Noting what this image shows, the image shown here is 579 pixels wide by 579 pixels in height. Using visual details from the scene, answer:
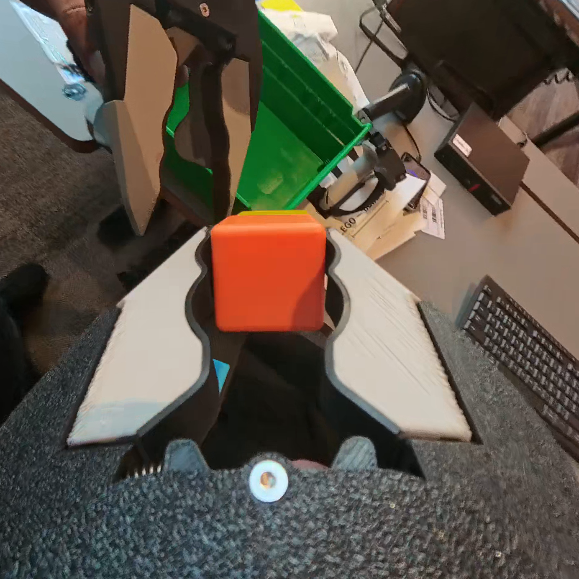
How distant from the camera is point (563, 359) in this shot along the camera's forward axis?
618mm

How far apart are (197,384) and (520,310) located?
667 millimetres

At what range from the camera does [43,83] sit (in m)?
0.455

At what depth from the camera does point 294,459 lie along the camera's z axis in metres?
0.614

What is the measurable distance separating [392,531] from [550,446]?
0.120ft

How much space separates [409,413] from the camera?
0.069 m

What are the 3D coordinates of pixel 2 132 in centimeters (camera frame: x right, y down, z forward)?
(-93.4, -51.4, 100.1)

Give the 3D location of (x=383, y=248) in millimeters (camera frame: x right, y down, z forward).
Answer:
(146, -70, 545)

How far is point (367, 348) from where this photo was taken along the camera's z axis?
0.082 m

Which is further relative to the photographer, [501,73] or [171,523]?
[501,73]

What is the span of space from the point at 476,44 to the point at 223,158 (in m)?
0.809

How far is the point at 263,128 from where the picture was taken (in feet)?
1.595

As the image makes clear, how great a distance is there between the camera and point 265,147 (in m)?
0.482

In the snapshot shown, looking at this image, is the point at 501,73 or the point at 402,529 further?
the point at 501,73

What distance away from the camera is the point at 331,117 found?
450mm

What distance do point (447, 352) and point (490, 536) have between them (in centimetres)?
3.8

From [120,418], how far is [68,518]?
0.018m

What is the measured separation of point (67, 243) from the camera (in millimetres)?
1020

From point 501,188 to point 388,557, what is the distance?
77.7 centimetres

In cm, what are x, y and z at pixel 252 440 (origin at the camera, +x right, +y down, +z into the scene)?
(-6.8, 25.3, 59.6)
